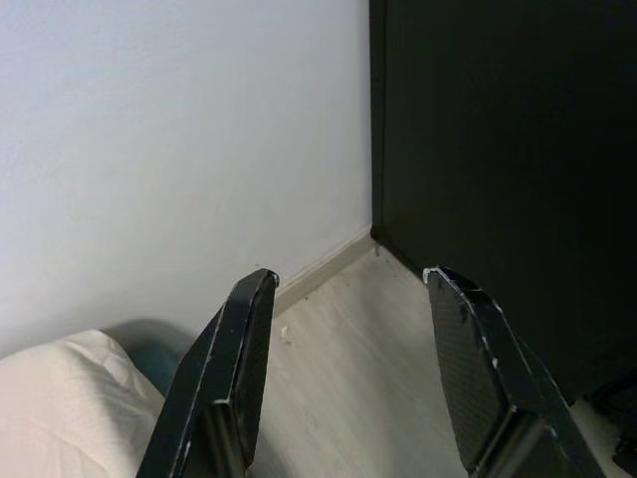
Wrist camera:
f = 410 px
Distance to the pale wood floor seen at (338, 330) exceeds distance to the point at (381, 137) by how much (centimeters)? 18.8 centimetres
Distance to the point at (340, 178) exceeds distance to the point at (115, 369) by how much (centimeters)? 22.5 centimetres
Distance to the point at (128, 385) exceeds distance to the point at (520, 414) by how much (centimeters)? 41.8 centimetres
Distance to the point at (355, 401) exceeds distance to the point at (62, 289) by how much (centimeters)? 26.1 centimetres
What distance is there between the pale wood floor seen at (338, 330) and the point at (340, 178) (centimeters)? 32.3 centimetres
